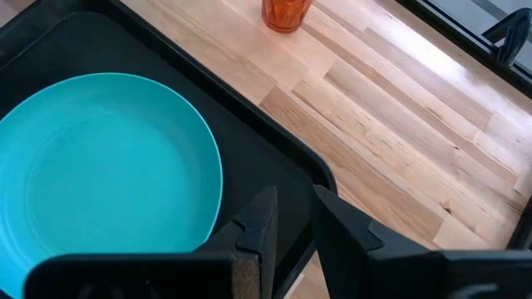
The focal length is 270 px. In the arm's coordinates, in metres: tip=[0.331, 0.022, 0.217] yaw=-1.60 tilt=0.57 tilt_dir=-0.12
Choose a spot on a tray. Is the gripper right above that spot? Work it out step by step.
Tray: at (71, 37)
Going straight down, the gripper lands at: (269, 203)
Gap right in the image ≈ -0.260 m
Gap up in the image ≈ 0.209 m
Image right, in the arm's axes = (cos(yaw), sin(yaw)) = (cos(-1.60), sin(-1.60)) = (-0.029, -1.000)
Image up, in the arm's axes = (-sin(yaw), cos(yaw)) = (1.000, -0.029)
Move = gap right × image right + gap up × image up = -0.260 × (-0.029, -1.000) + 0.209 × (1.000, -0.029) = (0.217, 0.254) m
New position = tip + move = (0.331, 0.022) + (0.217, 0.254) = (0.548, 0.276) m
Distance to move = √(0.217² + 0.254²) = 0.334 m
Lined up (within 0.02 m)? 0.334 ≥ 0.02, so no
